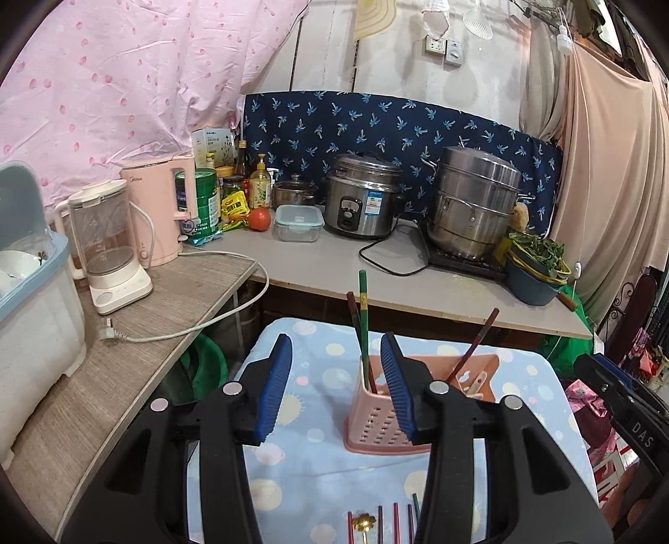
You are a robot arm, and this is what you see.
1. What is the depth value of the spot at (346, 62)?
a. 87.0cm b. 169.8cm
a
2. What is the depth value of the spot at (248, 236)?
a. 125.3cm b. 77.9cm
b
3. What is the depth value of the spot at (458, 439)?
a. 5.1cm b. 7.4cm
a
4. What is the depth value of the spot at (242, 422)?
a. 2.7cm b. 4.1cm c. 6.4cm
c
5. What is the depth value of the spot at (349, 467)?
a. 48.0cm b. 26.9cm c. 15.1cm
b
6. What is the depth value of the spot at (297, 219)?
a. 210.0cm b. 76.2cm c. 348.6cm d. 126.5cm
b
